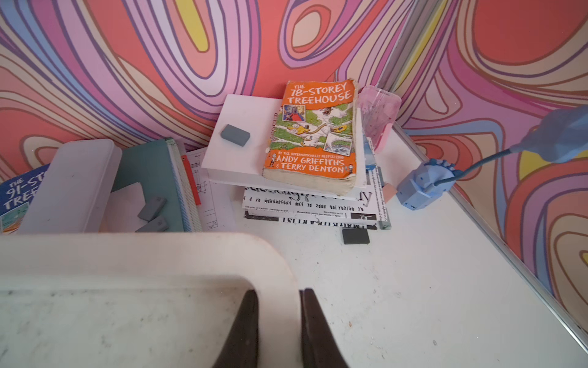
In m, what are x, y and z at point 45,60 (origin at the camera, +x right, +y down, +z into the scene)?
(-0.322, -0.155, 0.278)

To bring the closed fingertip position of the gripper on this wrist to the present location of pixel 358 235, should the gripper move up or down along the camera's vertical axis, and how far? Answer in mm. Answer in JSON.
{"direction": "down", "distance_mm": 37}

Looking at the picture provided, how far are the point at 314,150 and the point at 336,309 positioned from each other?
0.764 ft

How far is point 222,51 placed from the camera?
355 mm

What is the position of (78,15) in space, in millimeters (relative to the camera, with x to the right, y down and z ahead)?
(-258, -198, 258)

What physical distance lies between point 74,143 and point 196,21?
0.272m

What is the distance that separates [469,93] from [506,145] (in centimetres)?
11.6

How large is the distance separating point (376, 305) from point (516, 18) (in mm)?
488

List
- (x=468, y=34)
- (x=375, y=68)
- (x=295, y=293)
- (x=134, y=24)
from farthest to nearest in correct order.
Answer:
(x=375, y=68)
(x=468, y=34)
(x=134, y=24)
(x=295, y=293)

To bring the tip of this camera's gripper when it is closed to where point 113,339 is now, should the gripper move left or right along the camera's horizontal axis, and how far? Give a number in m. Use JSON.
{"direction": "left", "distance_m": 0.083}

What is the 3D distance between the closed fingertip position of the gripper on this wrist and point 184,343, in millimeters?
52

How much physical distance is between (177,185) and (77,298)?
0.973 ft

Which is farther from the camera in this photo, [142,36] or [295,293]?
[142,36]

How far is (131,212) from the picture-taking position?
1.146 feet

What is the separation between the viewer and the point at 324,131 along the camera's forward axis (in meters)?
0.322

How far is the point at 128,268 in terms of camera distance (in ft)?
0.273

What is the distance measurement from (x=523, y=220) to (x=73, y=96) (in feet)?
2.681

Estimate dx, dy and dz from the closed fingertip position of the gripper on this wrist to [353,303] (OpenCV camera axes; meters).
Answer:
(0.111, 0.127, 0.232)

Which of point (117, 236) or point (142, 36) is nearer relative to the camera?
point (117, 236)

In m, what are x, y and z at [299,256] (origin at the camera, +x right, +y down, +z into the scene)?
(0.027, 0.118, 0.357)

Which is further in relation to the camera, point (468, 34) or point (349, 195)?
point (468, 34)

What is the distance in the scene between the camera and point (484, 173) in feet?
1.424

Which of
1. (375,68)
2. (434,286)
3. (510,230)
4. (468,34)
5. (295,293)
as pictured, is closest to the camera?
(295,293)

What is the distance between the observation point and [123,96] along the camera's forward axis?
13.61 inches

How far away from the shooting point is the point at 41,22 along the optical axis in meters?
0.251

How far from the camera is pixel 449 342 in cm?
31.0

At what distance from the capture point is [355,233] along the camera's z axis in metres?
0.375
